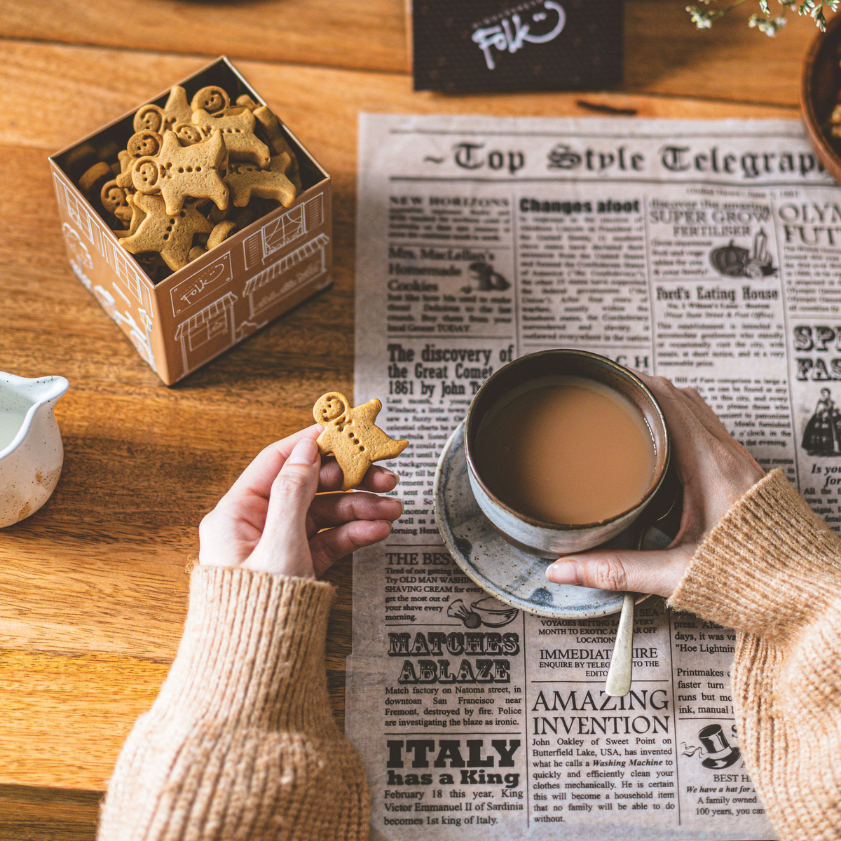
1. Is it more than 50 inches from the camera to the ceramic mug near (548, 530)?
No
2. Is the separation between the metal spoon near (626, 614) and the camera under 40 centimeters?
No
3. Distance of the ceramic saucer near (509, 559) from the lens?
65.0 centimeters
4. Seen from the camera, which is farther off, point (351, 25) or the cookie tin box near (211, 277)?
Point (351, 25)
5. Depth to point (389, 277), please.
73.5 centimeters
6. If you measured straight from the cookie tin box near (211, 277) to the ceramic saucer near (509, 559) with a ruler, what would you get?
21.0 centimeters
